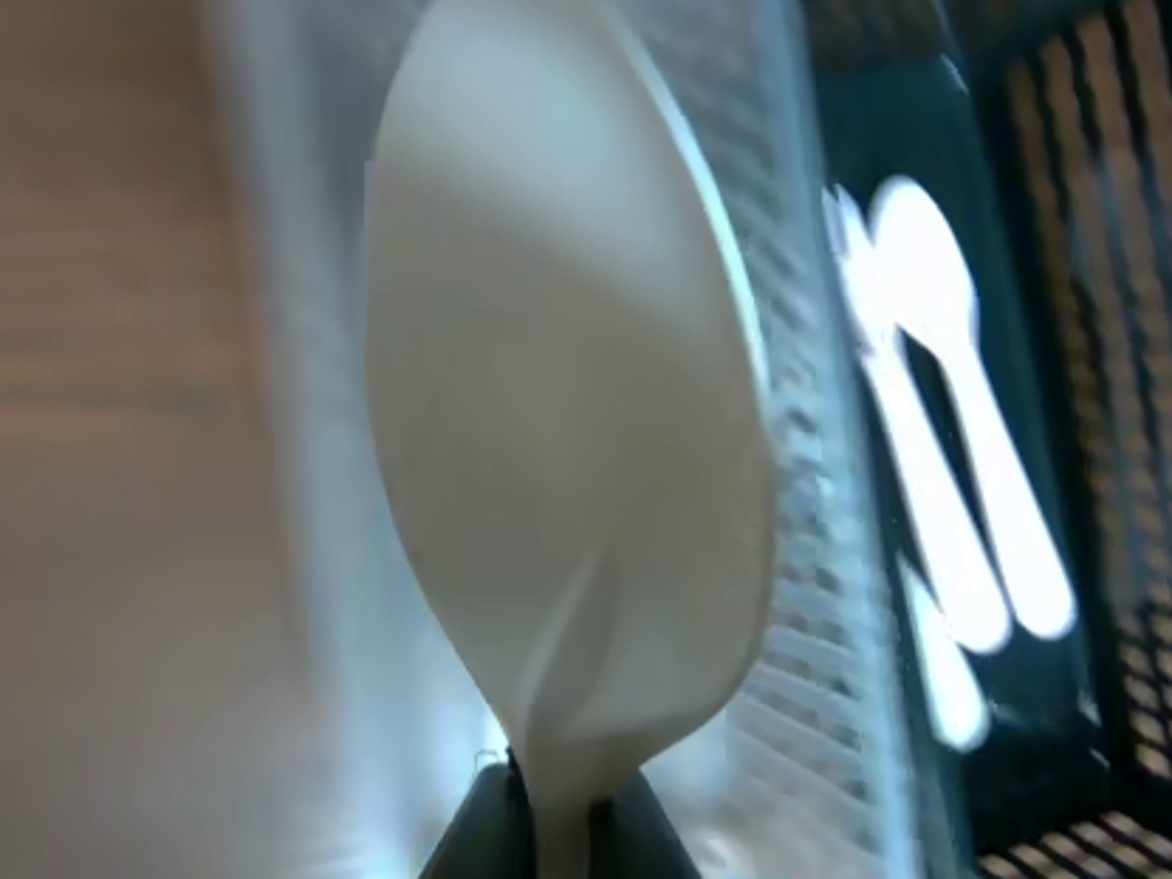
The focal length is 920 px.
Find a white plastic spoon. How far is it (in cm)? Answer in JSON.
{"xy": [919, 247], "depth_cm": 30.7}
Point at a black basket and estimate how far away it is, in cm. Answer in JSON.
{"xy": [1170, 846], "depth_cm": 29.5}
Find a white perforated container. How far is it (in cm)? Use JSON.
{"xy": [786, 798], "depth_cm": 28.9}
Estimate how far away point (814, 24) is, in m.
0.297
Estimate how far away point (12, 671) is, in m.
0.267
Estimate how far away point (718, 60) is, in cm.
25.5
